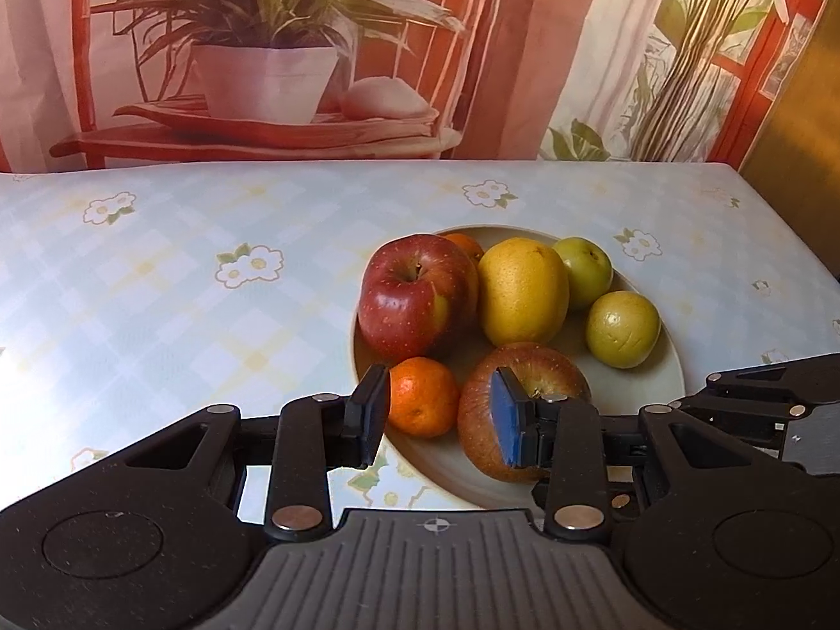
Tearing strips off a print of this image starting at its top, which of the orange near <423, 389> or the red apple near <420, 282> is torn away first?
the red apple

Which sits closer to the frame's right border: the yellow-green round fruit near <623, 326> or the orange near <423, 389>?
the yellow-green round fruit

If the image were displayed upside down on a monitor, which of the red apple near <420, 282> or the orange near <423, 389> would a viewer see further down the screen?
the red apple

To guide a person at the camera from the yellow-green round fruit near <623, 326> to the orange near <423, 389>, do I say go left or right?
left

